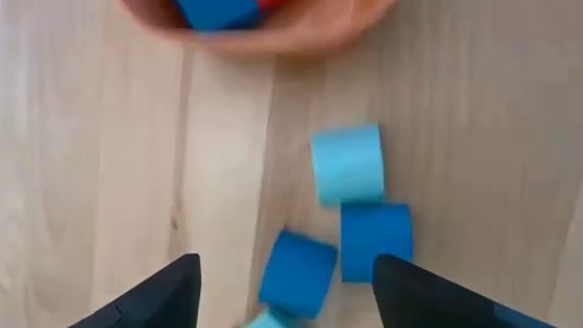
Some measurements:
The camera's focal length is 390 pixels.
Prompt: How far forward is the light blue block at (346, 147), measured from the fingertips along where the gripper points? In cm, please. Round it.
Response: ~8 centimeters

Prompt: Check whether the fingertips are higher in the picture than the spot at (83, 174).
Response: no

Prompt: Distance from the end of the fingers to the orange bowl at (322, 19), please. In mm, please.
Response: ~134 millimeters

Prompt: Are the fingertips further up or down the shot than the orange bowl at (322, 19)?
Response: down

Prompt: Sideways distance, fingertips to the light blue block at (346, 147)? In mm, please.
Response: right 34 millimeters

